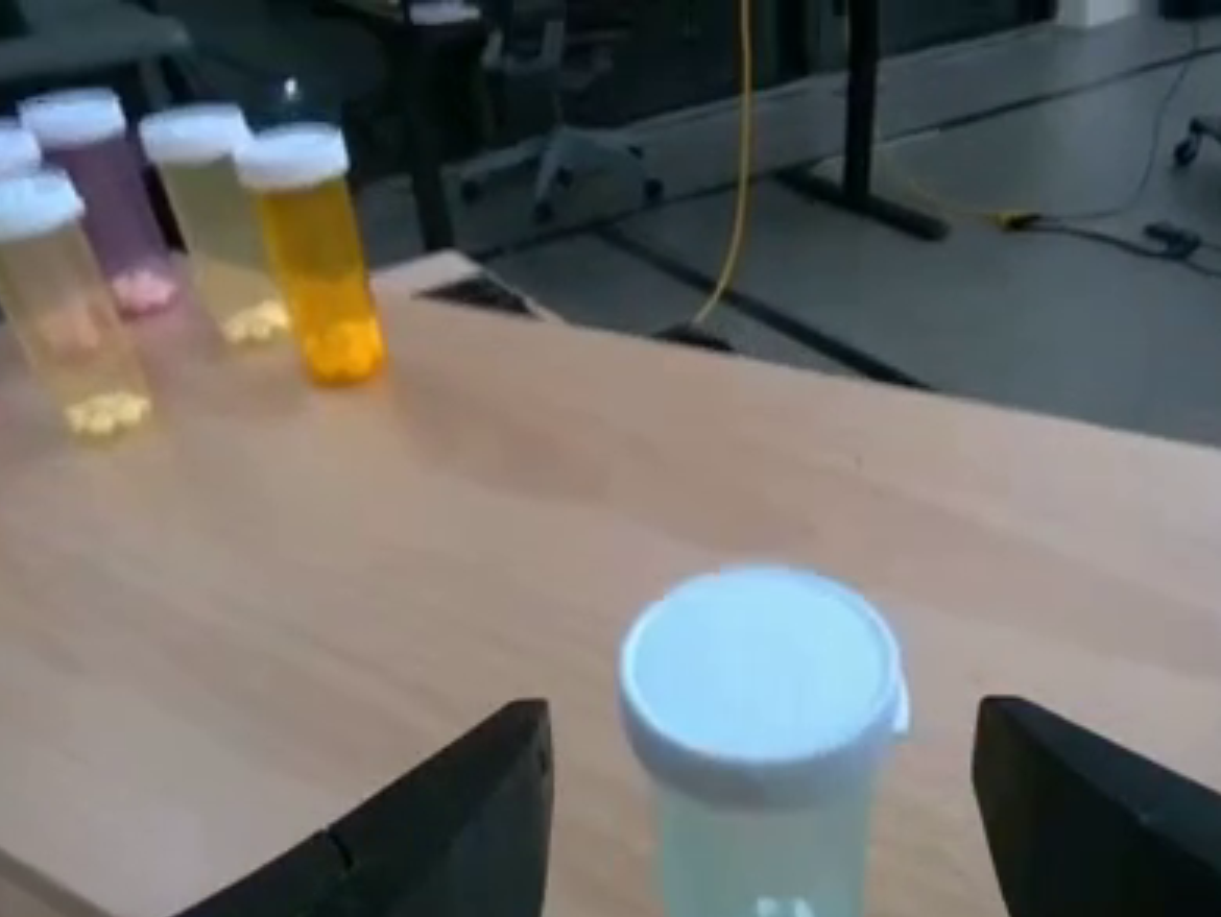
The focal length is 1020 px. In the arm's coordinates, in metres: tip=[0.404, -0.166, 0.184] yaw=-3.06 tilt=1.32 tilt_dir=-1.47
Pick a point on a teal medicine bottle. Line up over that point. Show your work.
Teal medicine bottle: at (756, 846)
Going straight down, the gripper lands at: (782, 734)
Offset right in the picture ≈ -0.004 m
Offset up in the picture ≈ -0.015 m
Picture right, in the arm's axes = (cos(yaw), sin(yaw)) = (cos(-3.06), sin(-3.06)) = (-0.997, -0.082)
Picture up, in the arm's axes = (-sin(yaw), cos(yaw)) = (0.082, -0.997)
Move = offset right × picture right + offset up × picture up = -0.004 × (-0.997, -0.082) + (-0.015) × (0.082, -0.997) = (0.003, 0.015) m
Goal = tip + move = (0.404, -0.166) + (0.003, 0.015) = (0.407, -0.151) m
Length of the move = √(0.003² + 0.015²) = 0.015 m
Lined up before moving (within 0.02 m)? 0.015 < 0.02, so yes
